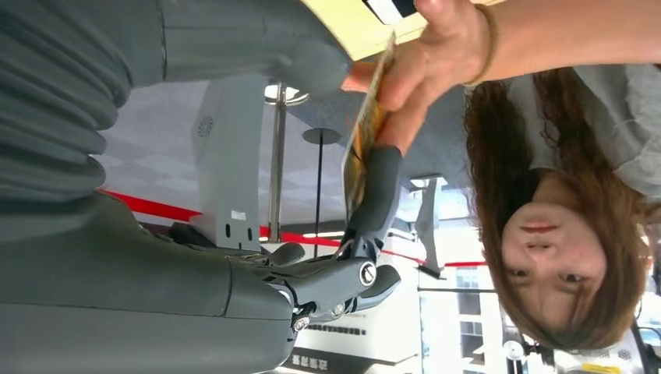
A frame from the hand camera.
The camera sees the spot at pixel 395,235 at a depth of 20 ft.
